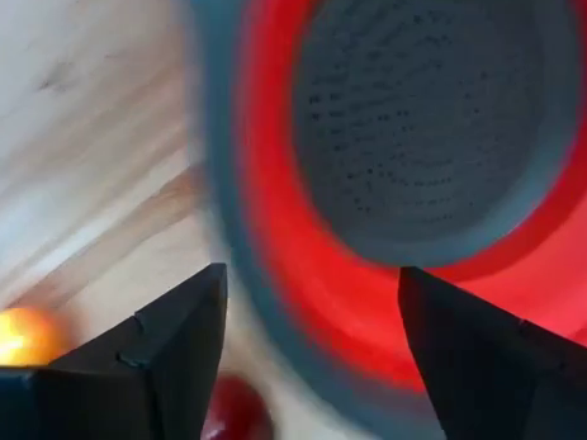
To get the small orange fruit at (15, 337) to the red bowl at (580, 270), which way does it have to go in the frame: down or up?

Up.

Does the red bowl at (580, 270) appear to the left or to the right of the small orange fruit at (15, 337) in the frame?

Right.

